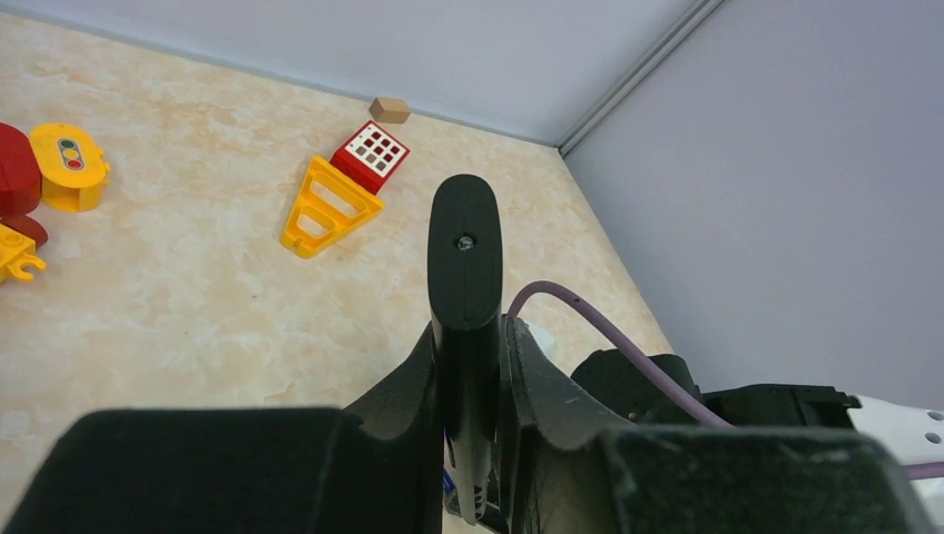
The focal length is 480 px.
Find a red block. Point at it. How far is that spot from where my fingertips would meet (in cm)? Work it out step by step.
Where the fingertips would meet: pixel (479, 329), depth ≈ 14.9 cm
Red block: pixel (372, 152), depth ≈ 57.5 cm
Ahead = object depth - fingertip depth = 57.5 - 14.9 = 42.6 cm
Right of the fingertips ≈ -12.9 cm
Down from the fingertips ≈ -15.6 cm
Distance = √(ahead² + right² + down²) = √(42.6² + (-12.9)² + (-15.6)²) = 47.2 cm
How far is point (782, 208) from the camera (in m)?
0.738
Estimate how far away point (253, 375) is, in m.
0.386
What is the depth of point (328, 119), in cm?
61.4
